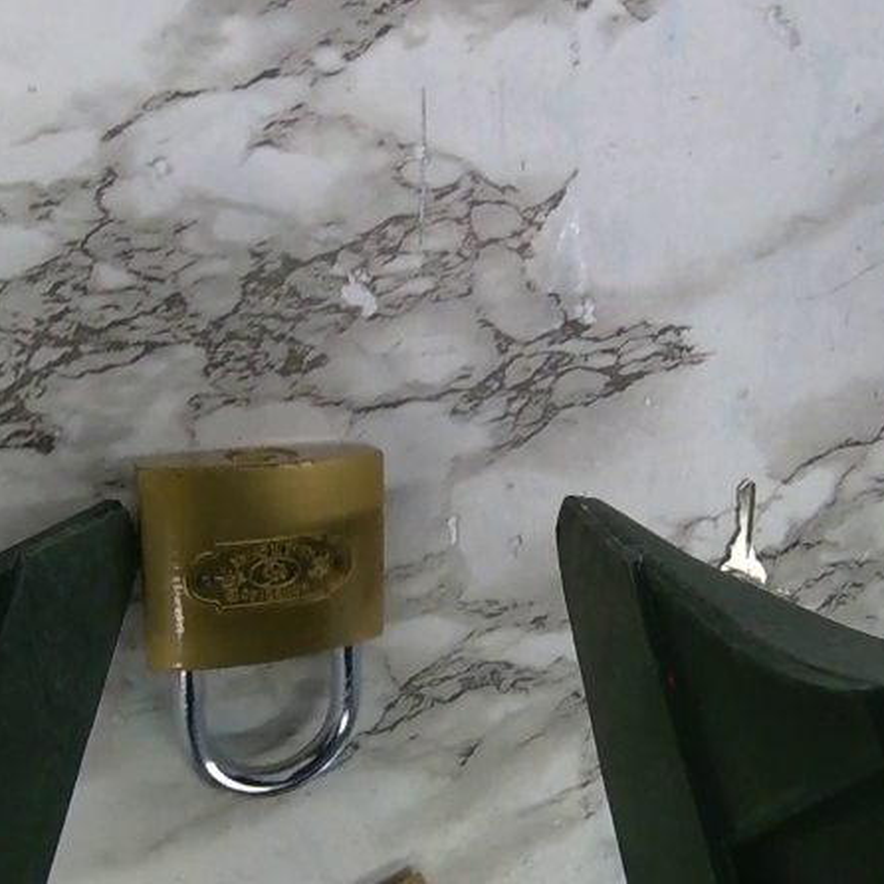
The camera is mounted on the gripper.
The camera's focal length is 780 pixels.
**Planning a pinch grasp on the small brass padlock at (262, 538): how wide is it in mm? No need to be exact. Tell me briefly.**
The true width of the small brass padlock at (262, 538) is 45 millimeters.

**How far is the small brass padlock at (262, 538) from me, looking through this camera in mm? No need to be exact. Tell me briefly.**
Along the camera's viewing axis, the small brass padlock at (262, 538) is 143 millimeters out.

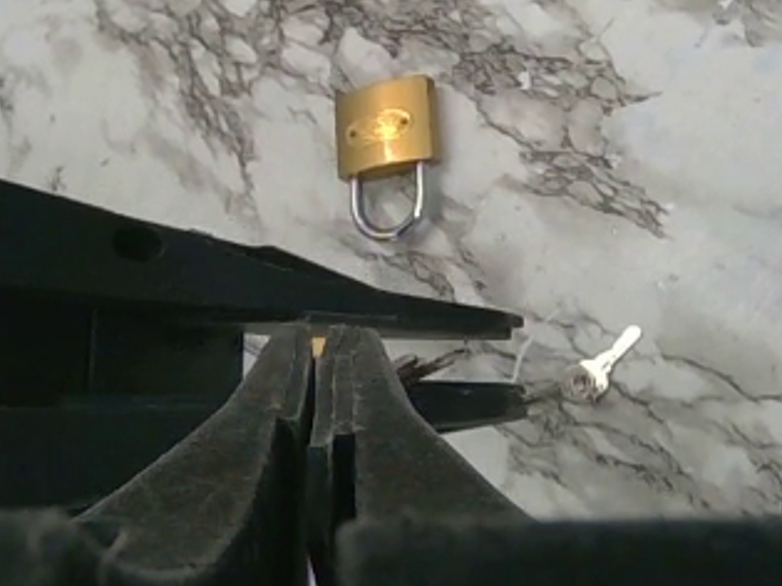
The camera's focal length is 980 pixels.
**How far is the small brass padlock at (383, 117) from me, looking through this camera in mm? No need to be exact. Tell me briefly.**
Along the camera's viewing axis, the small brass padlock at (383, 117) is 433 millimeters out.

